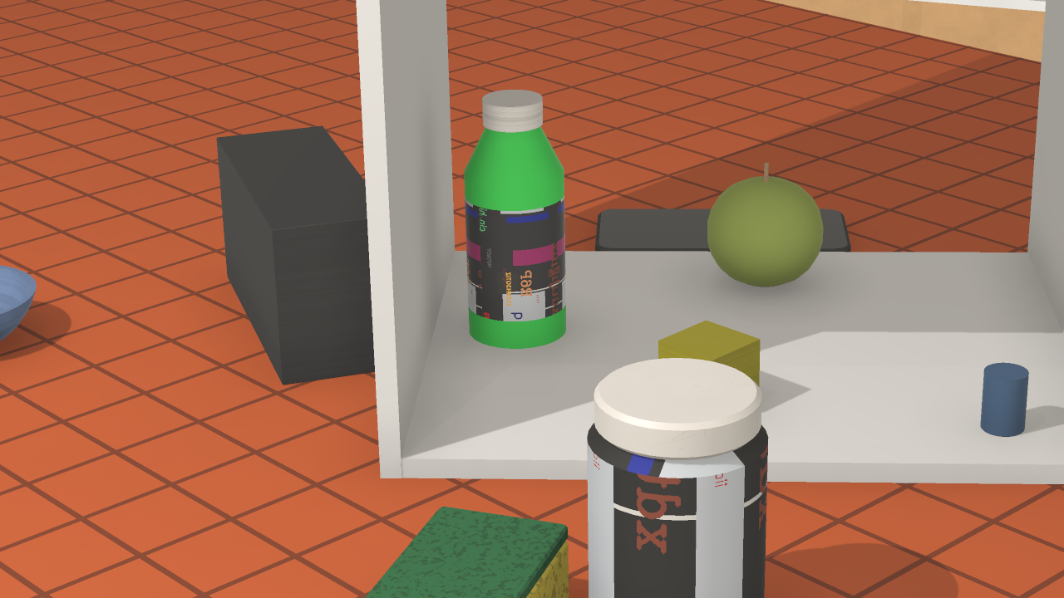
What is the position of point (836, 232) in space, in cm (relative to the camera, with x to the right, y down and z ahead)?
(17.6, -3.9, 123.7)

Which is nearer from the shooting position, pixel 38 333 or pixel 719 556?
pixel 719 556

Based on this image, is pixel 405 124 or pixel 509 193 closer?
pixel 405 124

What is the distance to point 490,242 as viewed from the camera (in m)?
1.066

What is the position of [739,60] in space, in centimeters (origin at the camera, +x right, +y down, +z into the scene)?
(15.6, -17.9, 160.7)

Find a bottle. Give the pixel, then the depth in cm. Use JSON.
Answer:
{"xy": [514, 227], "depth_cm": 106.0}

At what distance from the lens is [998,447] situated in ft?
3.183

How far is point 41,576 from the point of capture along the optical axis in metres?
0.896

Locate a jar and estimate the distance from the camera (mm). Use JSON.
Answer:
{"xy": [677, 482], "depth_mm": 785}

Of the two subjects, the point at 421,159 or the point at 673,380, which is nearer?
the point at 673,380

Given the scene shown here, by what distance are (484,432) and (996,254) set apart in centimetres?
35.6

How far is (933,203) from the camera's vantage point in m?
1.304

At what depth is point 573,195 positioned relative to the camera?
133.0cm

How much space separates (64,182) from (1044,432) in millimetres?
675

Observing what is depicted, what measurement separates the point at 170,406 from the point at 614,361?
22.0 cm

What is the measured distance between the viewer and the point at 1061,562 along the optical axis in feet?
2.923

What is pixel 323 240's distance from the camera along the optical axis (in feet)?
3.448

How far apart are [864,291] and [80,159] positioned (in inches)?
21.84

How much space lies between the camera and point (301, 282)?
105.5 centimetres
